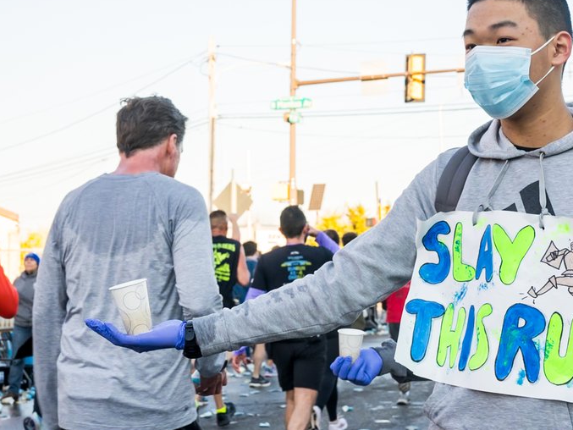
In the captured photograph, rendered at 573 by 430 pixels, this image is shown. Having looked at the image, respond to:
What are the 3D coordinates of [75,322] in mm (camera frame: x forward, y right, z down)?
(3780, -825, 425)

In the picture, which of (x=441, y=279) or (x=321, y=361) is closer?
(x=441, y=279)

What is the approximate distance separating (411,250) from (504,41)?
1.97ft

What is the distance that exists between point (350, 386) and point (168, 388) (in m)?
10.4

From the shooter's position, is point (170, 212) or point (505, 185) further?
point (170, 212)

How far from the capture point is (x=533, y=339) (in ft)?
7.13

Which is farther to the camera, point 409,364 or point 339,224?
point 339,224

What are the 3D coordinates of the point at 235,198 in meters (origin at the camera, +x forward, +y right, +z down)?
(20.26, -1.07, -0.35)

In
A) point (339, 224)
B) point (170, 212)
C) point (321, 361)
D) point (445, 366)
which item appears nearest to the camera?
point (445, 366)

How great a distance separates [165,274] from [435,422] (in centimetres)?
172

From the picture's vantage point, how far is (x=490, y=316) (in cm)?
225

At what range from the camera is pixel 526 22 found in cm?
231

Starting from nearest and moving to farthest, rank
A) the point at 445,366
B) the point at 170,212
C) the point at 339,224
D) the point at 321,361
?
the point at 445,366 → the point at 170,212 → the point at 321,361 → the point at 339,224

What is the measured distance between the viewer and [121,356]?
11.9 feet

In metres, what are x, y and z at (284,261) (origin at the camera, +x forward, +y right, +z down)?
(8.37, -0.01, 0.42)

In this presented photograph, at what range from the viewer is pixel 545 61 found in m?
2.34

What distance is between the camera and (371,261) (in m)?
2.53

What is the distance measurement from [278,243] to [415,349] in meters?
22.8

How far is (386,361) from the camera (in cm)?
250

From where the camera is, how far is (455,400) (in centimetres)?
225

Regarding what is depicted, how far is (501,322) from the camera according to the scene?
2.23 m

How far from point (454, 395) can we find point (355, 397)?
10512 millimetres

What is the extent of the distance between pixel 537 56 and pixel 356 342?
0.99 meters
